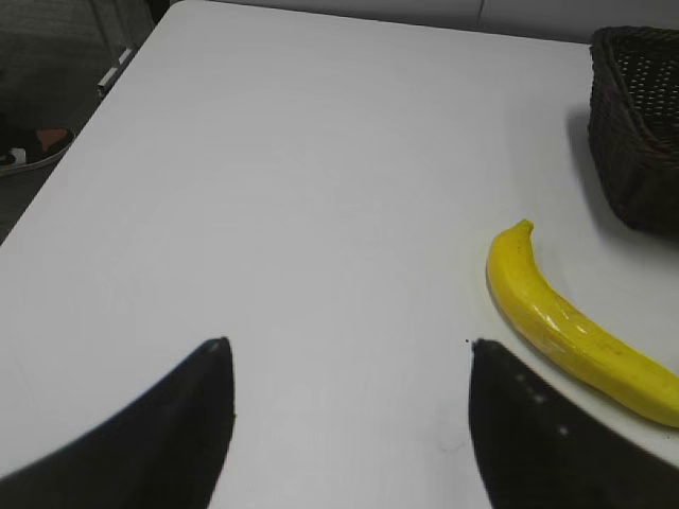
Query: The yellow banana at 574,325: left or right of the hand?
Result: Right
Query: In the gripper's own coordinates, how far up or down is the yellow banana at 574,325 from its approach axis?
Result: 10.9 centimetres down
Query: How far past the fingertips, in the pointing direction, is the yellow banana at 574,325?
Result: Around 21.7 centimetres
